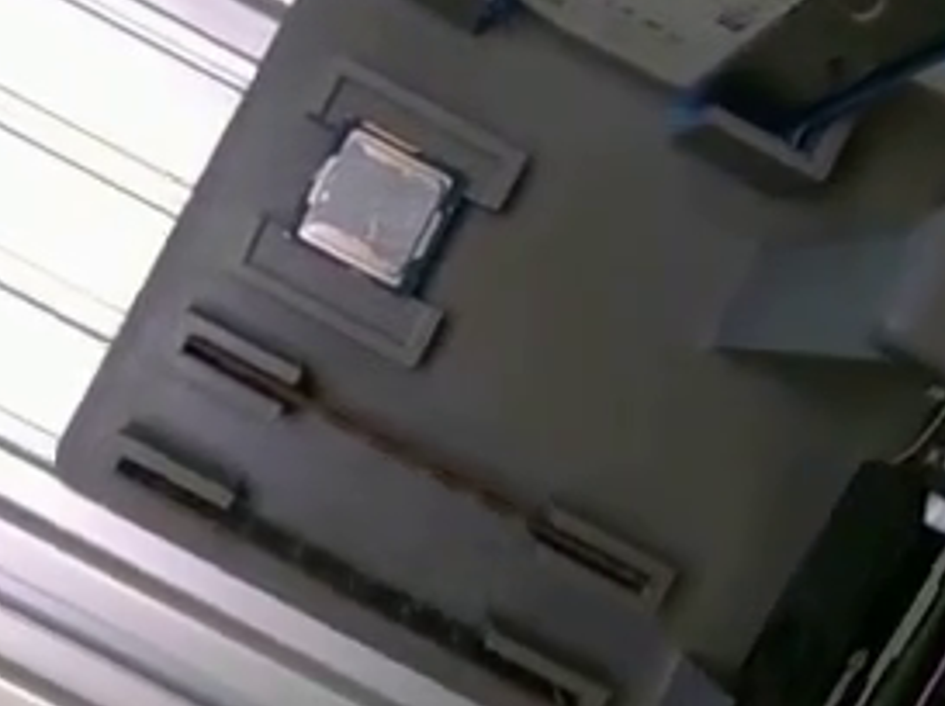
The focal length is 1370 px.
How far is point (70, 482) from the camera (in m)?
0.37
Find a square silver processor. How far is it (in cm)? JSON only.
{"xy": [375, 209], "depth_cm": 35.7}
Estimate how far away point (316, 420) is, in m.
0.37
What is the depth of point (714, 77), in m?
0.34
